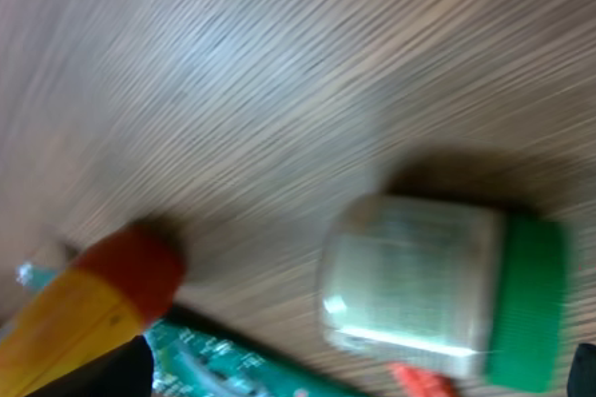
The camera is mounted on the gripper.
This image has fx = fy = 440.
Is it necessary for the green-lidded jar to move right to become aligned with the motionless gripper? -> No.
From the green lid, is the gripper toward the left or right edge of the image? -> Left.
